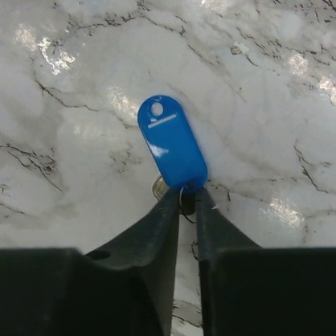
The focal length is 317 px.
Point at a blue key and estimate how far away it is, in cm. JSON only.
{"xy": [172, 143], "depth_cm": 14.5}
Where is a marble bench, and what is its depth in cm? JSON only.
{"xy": [326, 56], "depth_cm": 13.3}
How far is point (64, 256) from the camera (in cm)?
4.0
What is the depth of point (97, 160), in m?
0.16
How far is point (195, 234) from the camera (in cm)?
16.4
